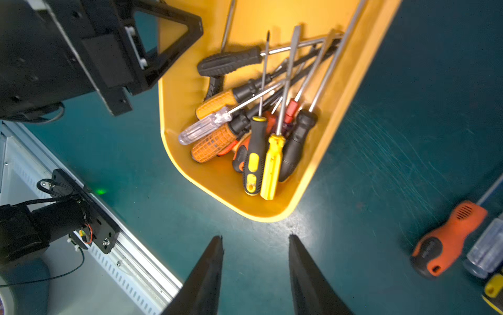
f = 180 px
Gripper's trailing side when heading for the orange handle at 439,247, camera view: left or right?
(A) right
(B) left
(B) left
If this photo were flipped top to bottom, which half would the orange handle at 439,247 appear in, right or left?
(A) right
(B) left
(A) right
